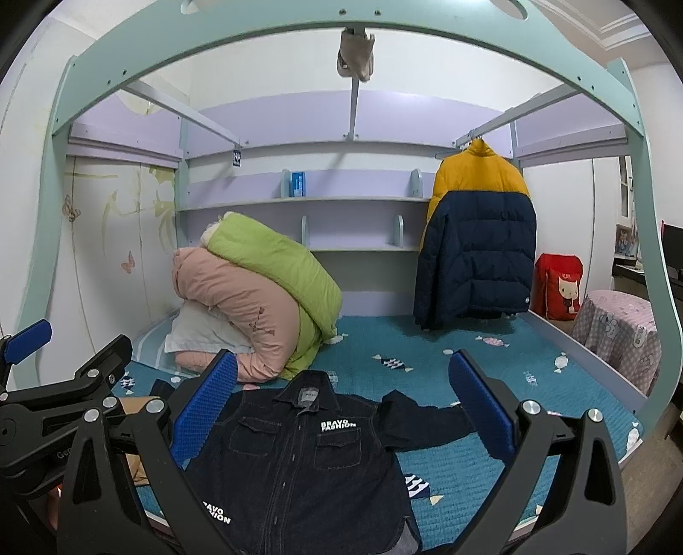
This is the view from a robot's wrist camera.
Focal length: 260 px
Q: Nearer to camera: the spot at pixel [319, 179], or the spot at pixel [201, 258]?
A: The spot at pixel [201, 258].
Q: Please report the distance between the lens and the spot at pixel [554, 218]. Report lengths in cm. Roughly is fine.
A: 122 centimetres.
Q: From the camera's point of view, is the spot at pixel [179, 120] more than 200 centimetres away? Reply YES or NO.
A: NO.
Q: I'd like the distance from the camera to the spot at pixel [410, 302]. Report lengths in cm. Roughly is fine.
A: 139 centimetres.
Q: Distance of the spot at pixel [380, 211] from the lens? Report lengths in cm. Roughly is fine.
A: 125 centimetres.
Q: The spot at pixel [266, 104]: more than 240 centimetres from the lens or not? Reply YES or NO.
A: NO.
Q: How far apart are the spot at pixel [319, 179] and the spot at pixel [554, 218] in real space, point to point? Report lengths in cm. Roughly is fine.
A: 145 centimetres.
